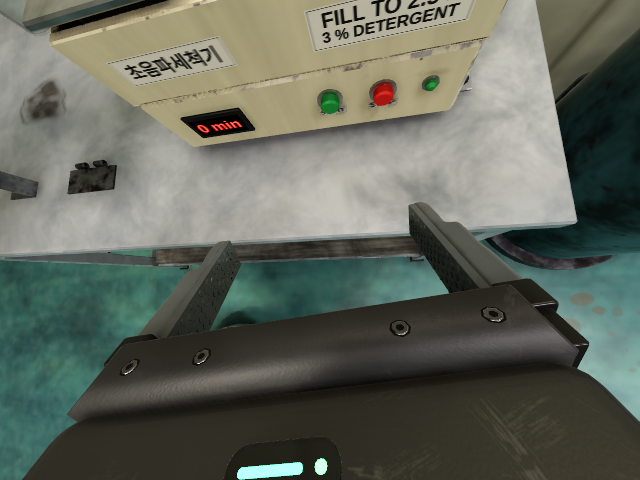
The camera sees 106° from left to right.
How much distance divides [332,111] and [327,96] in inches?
0.70

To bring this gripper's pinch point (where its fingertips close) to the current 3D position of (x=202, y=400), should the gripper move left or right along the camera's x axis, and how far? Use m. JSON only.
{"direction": "left", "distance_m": 0.025}

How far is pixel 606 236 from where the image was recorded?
0.61m

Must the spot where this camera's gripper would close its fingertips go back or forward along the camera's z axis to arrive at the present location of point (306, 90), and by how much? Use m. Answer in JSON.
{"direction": "forward", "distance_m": 0.117}

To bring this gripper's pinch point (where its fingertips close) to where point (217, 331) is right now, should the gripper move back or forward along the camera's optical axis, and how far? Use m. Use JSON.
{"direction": "back", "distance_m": 0.084}

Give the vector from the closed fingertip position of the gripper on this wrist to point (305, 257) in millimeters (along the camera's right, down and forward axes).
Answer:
(-56, 71, 794)

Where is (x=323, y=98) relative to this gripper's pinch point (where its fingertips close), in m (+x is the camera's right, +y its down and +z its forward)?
(0.005, -0.158, 0.121)

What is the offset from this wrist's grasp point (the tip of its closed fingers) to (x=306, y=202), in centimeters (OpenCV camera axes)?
(-1.9, -5.1, 19.2)

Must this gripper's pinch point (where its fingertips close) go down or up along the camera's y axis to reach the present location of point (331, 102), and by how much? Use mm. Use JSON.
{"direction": "up", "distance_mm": 152}

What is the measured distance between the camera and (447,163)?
0.31m

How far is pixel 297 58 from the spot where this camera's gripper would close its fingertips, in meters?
0.19

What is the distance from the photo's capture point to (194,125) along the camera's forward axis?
0.32 meters

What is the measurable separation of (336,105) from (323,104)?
15mm

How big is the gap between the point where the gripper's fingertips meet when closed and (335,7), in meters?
0.18

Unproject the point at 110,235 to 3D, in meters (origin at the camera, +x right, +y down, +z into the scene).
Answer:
(-0.351, -0.008, 0.406)

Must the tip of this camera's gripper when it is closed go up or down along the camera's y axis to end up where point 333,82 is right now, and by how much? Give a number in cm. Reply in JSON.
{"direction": "up", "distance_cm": 16.6}

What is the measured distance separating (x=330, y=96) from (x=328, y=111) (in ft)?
0.06

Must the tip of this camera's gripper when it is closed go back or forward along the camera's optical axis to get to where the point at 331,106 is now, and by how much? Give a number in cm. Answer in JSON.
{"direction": "forward", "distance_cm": 12.4}

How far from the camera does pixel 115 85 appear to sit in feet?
0.84

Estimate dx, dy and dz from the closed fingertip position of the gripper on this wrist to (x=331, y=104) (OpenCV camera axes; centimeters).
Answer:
(1.4, -15.1, 12.1)
